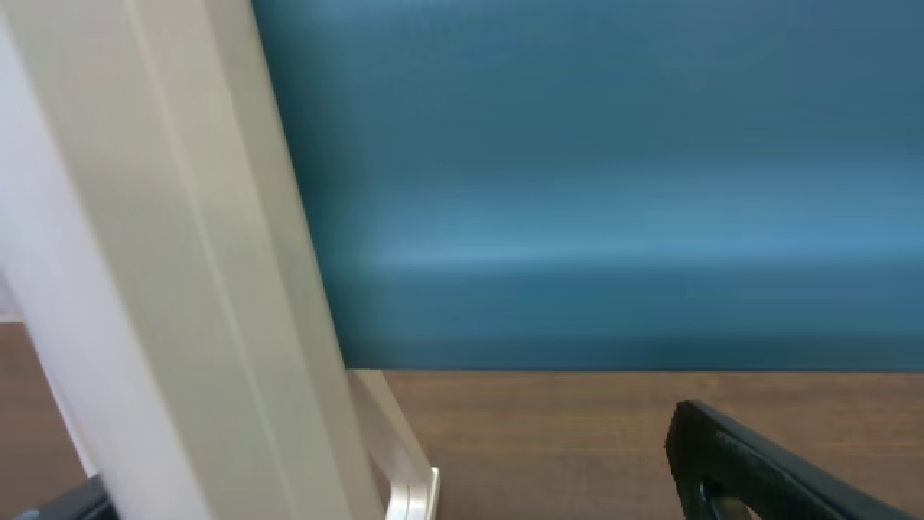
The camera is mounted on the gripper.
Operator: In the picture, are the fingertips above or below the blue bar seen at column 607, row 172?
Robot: below
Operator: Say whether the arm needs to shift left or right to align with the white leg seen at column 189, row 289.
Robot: left
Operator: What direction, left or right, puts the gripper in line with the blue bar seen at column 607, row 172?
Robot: right
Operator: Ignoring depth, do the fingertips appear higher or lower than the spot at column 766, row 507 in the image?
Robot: higher
